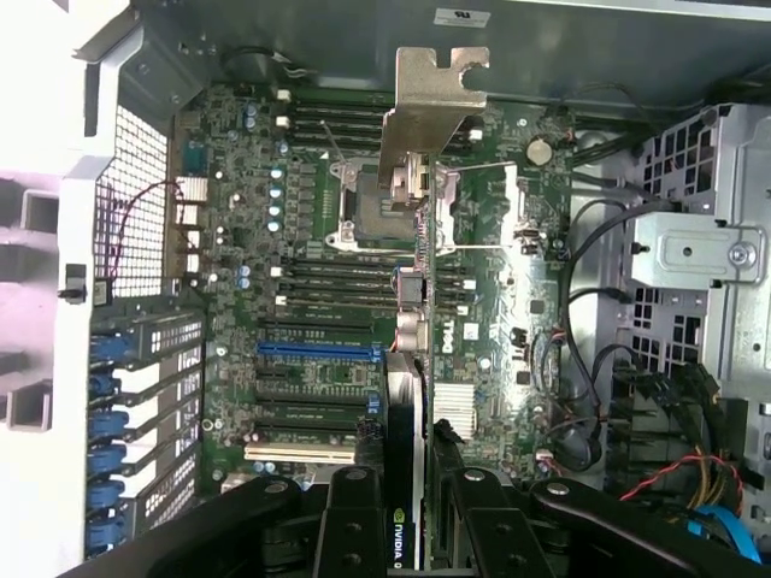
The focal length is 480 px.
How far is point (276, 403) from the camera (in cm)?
37.6
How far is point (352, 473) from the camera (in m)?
0.11
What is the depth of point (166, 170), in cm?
33.3
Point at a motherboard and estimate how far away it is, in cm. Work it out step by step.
Location: (301, 253)
Opposite edges: (197, 290), (558, 271)
Apparent span = sqrt((558 - 197)**2 + (290 - 271)**2) = 361 px
Real span ~ 28.8 cm
Distance = focal length * real span / apparent span = 480 * 28.8 / 361 = 38.3 cm
